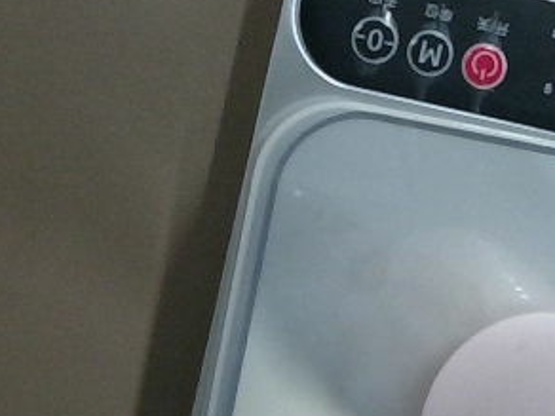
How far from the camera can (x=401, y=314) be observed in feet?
0.694

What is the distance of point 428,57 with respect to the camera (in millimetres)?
218

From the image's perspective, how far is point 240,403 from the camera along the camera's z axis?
212mm

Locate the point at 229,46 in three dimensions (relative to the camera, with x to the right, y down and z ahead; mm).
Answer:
(-13, -43, 234)

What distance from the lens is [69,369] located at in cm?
24.2

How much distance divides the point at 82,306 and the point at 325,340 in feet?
0.223

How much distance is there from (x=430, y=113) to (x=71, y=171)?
0.307ft

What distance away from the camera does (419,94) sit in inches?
8.62

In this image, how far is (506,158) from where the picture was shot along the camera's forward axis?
0.209m

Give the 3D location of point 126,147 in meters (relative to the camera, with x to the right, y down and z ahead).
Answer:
(-0.039, -0.016, 0.236)

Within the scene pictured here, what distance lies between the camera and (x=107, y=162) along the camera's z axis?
236mm

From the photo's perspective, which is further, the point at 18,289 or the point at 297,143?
the point at 18,289

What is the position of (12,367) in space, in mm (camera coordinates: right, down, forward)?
(-67, 40, 241)

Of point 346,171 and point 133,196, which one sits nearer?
point 346,171

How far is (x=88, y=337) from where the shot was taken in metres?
0.241

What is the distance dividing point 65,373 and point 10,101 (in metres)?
0.071

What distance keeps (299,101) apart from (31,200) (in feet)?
0.242

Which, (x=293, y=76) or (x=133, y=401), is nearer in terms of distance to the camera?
(x=293, y=76)

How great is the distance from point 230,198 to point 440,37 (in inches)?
2.75

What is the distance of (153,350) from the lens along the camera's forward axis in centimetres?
24.3
